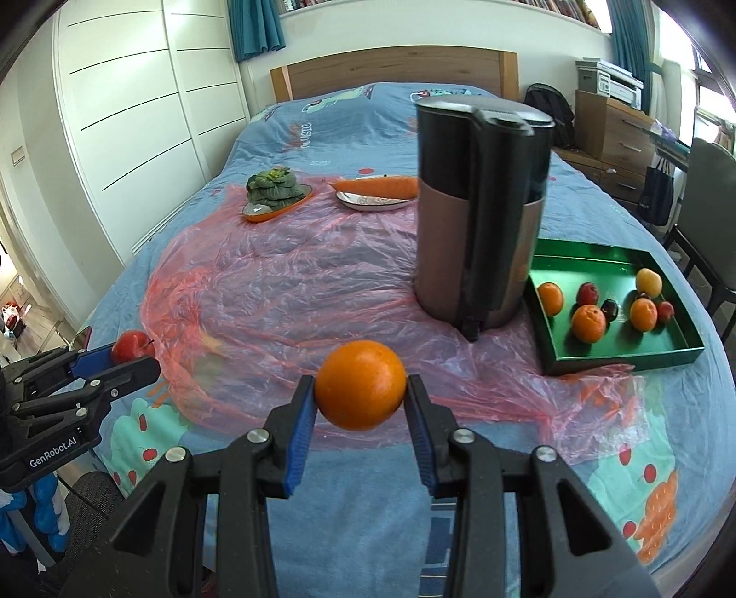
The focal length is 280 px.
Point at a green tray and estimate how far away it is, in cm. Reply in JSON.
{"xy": [568, 264], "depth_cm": 35.1}
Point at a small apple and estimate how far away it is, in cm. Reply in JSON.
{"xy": [134, 343], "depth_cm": 13.8}
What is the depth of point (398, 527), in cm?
17.8
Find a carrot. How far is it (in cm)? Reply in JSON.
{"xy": [392, 187], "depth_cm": 52.4}
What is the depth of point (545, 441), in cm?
18.8
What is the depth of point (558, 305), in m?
0.274
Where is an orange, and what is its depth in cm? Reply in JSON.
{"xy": [361, 378], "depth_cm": 10.2}
